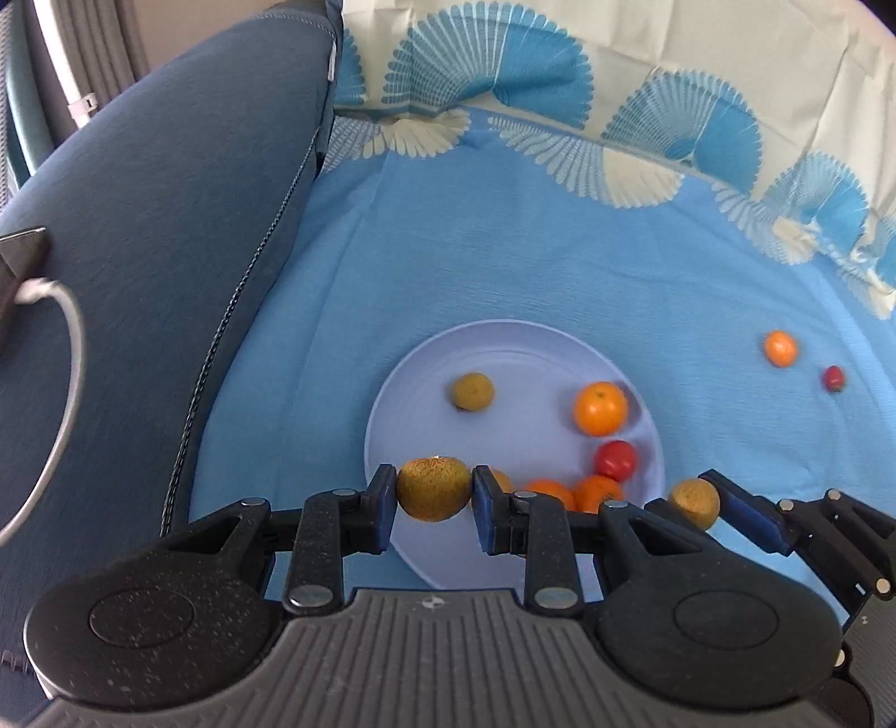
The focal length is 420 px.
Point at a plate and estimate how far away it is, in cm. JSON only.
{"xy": [527, 435], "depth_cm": 27.0}
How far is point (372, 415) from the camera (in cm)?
24.5
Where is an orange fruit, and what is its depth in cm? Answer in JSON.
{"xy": [602, 405], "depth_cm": 25.6}
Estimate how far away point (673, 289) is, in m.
0.360
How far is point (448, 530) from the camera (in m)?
0.234
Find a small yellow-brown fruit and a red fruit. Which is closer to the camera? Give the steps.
Small yellow-brown fruit: pixel (434, 489), depth ≈ 12.9 cm
Red fruit: pixel (614, 458), depth ≈ 24.8 cm
Depths: 12.9 < 24.8
Answer: small yellow-brown fruit
